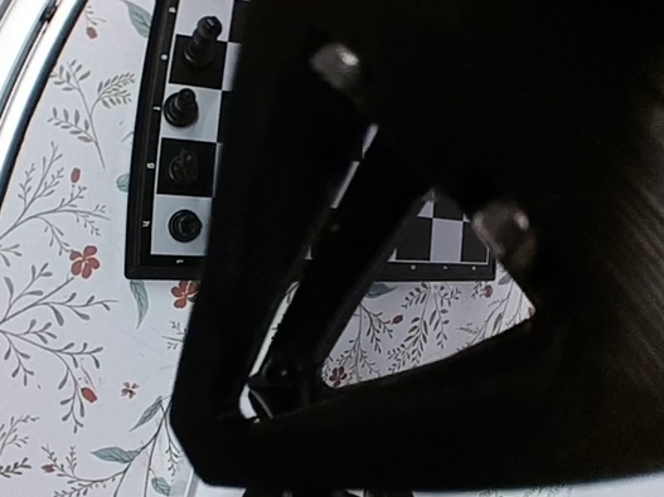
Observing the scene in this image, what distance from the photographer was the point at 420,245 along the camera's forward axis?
0.994 feet

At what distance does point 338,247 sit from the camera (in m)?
0.079

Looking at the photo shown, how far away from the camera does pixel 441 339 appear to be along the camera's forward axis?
0.340 meters

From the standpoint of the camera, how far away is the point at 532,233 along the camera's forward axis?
3.1 centimetres

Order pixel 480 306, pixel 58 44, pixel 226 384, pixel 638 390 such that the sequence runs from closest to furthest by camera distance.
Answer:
pixel 638 390 < pixel 226 384 < pixel 58 44 < pixel 480 306

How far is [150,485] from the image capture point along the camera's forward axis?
23.4 centimetres

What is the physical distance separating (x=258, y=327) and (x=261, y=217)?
17mm

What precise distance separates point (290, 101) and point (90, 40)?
0.237 metres

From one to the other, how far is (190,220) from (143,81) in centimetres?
8.4

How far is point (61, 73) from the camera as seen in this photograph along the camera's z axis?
0.199 metres

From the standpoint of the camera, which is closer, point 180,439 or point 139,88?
point 180,439

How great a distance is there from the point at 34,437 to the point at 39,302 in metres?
0.085

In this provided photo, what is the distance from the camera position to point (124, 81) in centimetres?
21.8

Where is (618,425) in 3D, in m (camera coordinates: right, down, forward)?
(0.022, 0.013, 0.026)

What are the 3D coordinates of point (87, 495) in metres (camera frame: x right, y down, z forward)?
(-0.156, 0.159, 0.213)

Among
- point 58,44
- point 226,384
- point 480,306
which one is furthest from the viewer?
point 480,306

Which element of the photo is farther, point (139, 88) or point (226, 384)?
point (139, 88)

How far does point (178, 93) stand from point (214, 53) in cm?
3.6

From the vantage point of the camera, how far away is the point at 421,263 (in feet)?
1.000

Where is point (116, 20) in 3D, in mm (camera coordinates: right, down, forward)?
(-129, -138, 212)

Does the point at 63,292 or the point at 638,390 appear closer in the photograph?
the point at 638,390

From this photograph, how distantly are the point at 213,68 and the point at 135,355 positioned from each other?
174 mm

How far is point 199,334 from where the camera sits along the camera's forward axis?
0.196 ft
